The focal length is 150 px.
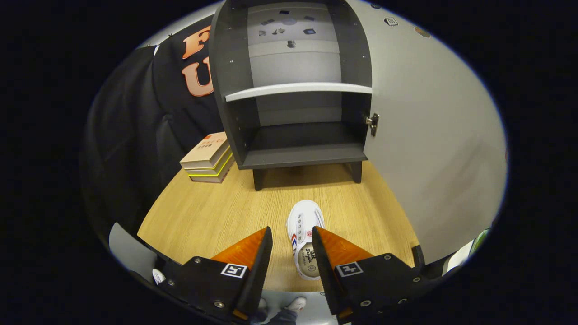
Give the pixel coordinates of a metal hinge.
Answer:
[372,123]

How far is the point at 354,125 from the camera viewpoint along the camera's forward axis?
0.428 m

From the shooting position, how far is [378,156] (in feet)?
0.930

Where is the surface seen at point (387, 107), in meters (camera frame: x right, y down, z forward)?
(0.181, -0.134, 0.217)

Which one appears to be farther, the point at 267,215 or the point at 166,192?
the point at 166,192

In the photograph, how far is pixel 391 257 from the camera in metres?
0.063

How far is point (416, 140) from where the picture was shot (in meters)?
0.161

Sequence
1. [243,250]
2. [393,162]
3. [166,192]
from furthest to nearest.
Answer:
[166,192], [393,162], [243,250]

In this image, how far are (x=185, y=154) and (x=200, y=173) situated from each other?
538 millimetres

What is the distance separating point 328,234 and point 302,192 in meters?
0.277

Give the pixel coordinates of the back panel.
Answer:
(289, 31)

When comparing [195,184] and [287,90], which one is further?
[195,184]

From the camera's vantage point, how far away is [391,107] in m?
0.205

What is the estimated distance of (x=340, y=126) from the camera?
50.8 cm

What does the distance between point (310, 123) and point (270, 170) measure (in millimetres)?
265

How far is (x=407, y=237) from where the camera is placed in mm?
227

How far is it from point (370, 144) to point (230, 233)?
420mm

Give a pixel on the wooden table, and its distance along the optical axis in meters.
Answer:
(203,216), 0.359 meters

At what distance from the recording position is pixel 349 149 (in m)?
0.369

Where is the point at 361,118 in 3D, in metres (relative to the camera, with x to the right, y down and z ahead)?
(0.191, -0.159, 0.362)
